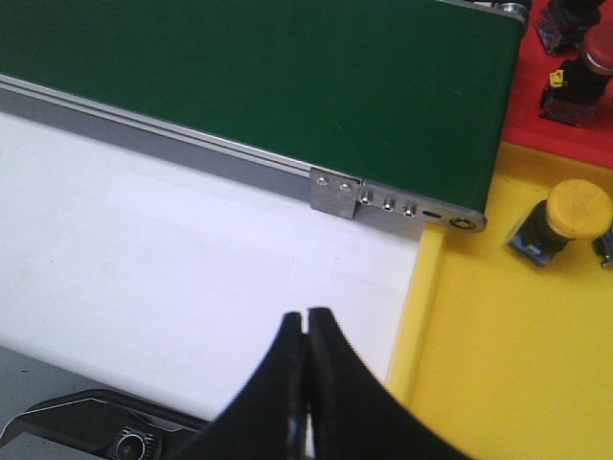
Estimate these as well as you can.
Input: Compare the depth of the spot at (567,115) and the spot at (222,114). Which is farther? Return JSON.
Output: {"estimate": "spot at (567,115)"}
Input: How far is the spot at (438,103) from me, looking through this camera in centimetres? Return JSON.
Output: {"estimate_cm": 31.4}
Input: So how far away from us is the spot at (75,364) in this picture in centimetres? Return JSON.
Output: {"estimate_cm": 33.1}
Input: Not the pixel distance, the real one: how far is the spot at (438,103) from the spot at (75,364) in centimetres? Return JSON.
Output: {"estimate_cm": 30.5}
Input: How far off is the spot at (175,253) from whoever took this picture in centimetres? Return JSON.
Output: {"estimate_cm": 35.5}
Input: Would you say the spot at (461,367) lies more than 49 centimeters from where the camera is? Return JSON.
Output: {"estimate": false}
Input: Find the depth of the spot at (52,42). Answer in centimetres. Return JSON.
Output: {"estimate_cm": 33.4}
